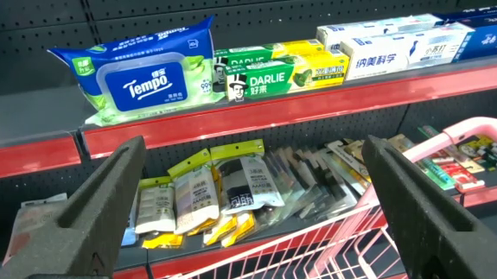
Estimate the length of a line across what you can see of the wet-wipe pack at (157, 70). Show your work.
Physical span ≈ 17.4 cm
Opposite edges: (80, 86), (212, 60)
Span in the image = √((212 − 80)² + (86 − 60)²) = 135 px
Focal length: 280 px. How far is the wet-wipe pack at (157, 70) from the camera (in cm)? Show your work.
Depth = focal length × physical span / span in the image = 280 × 17.4 / 135 = 36.1 cm
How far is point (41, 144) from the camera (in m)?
0.383
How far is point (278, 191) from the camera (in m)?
0.771
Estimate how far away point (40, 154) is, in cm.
39.0
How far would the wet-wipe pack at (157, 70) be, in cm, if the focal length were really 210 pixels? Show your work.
Depth = focal length × physical span / span in the image = 210 × 17.4 / 135 = 27.1 cm
